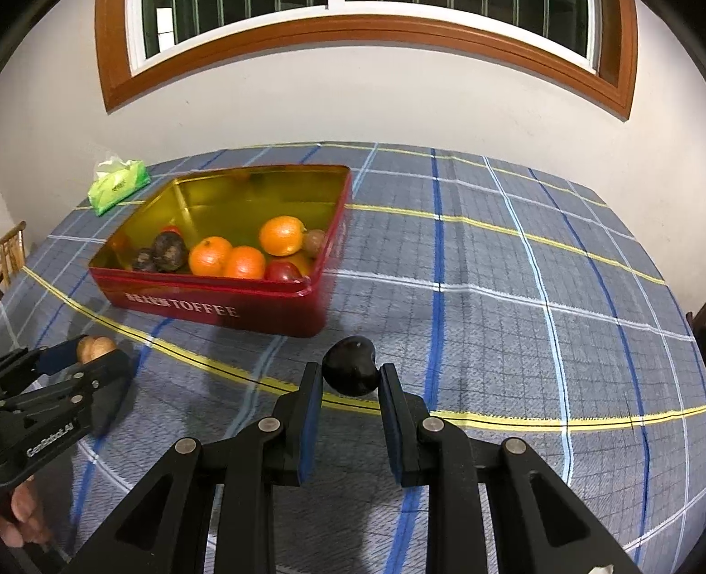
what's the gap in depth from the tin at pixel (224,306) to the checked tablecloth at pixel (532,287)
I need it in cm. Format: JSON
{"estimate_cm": 4.7}

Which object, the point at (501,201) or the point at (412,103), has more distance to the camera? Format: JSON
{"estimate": "point at (412,103)"}

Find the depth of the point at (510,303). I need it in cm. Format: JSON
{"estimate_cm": 20.4}

